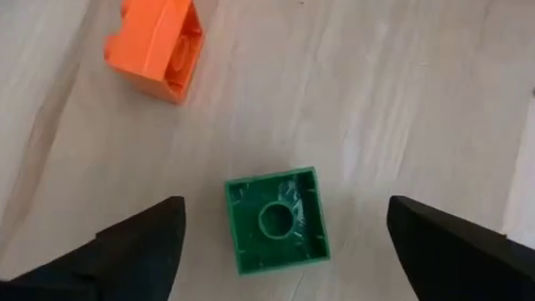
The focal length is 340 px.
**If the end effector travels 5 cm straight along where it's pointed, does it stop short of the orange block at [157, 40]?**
no

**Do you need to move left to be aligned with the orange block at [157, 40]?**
yes

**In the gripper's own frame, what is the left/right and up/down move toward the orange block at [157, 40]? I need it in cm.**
left by 4.4 cm, up by 5.0 cm

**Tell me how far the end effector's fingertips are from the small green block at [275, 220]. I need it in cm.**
1.2 cm

